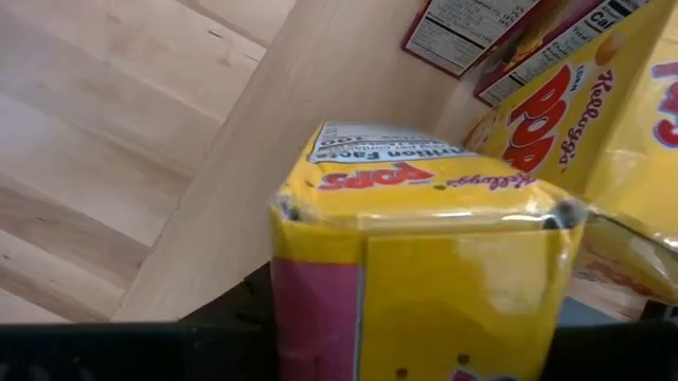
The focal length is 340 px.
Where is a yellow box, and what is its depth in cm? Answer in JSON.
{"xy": [425, 264], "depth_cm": 5.0}
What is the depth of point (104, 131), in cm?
31.8
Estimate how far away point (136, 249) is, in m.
0.313
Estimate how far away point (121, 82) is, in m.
0.323
